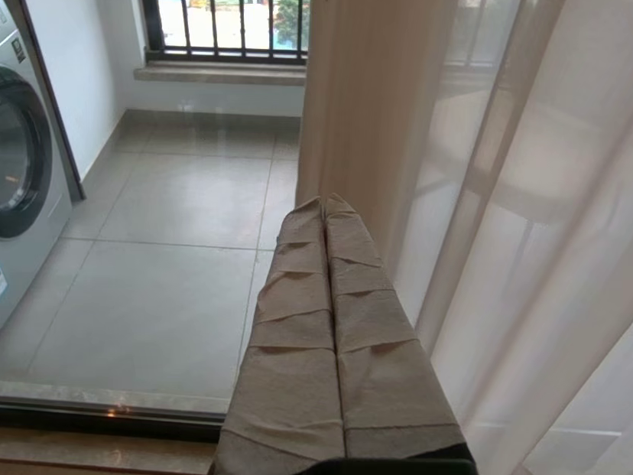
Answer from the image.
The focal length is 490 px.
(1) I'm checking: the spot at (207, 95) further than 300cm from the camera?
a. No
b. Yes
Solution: a. No
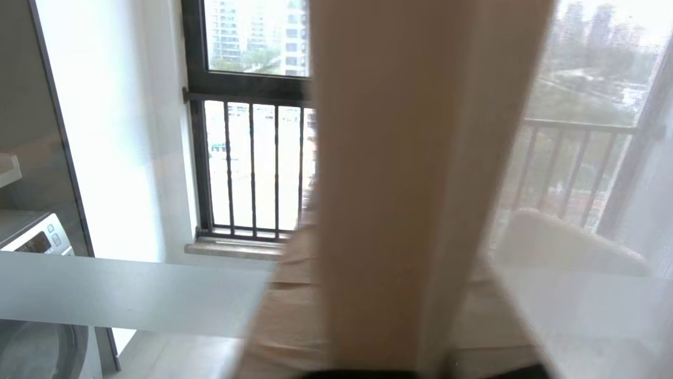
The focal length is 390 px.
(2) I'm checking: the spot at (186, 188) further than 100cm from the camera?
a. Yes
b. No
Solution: a. Yes
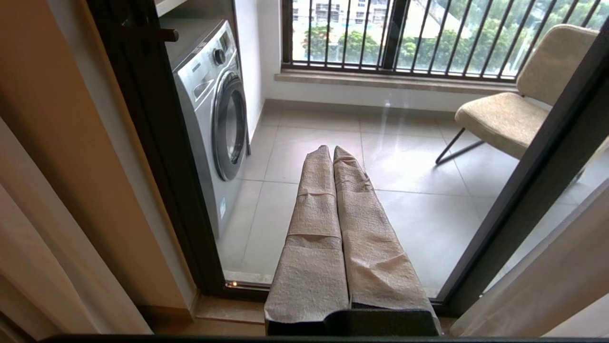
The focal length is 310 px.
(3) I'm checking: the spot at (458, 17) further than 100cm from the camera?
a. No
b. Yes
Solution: b. Yes
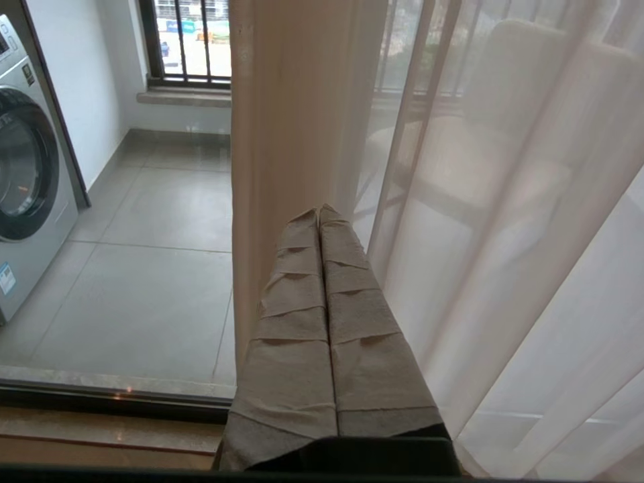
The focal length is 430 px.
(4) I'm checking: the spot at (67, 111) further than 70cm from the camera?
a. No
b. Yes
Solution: b. Yes
